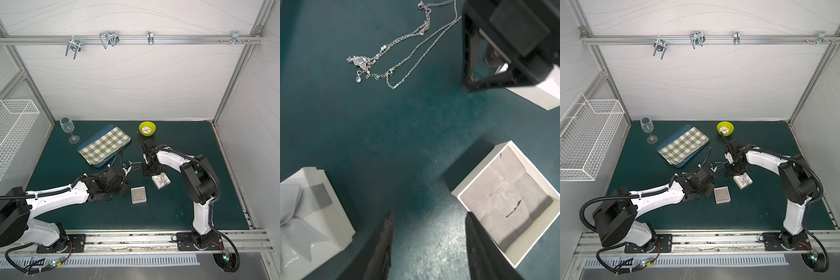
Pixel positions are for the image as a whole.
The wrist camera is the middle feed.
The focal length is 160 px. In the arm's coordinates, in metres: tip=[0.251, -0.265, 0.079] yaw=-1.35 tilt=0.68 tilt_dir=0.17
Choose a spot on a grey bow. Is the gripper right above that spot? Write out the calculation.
Grey bow: pixel (287, 225)
Where the gripper would land: (426, 201)
Error right in the picture ≈ -0.110 m
Error up in the picture ≈ -0.010 m
Picture right, in the arm's axes = (cos(yaw), sin(yaw)) = (cos(-1.35), sin(-1.35)) = (0.219, -0.976)
Picture up, in the arm's axes = (-sin(yaw), cos(yaw)) = (0.976, 0.219)
Move = error right × picture right + error up × picture up = -0.110 × (0.219, -0.976) + (-0.010) × (0.976, 0.219) = (-0.034, 0.105) m
Target = tip + move = (0.251, -0.265) + (-0.034, 0.105) = (0.217, -0.160) m
Length of the move = √((-0.034)² + 0.105²) = 0.110 m
Lined up (within 0.02 m)? 0.110 ≥ 0.02, so no
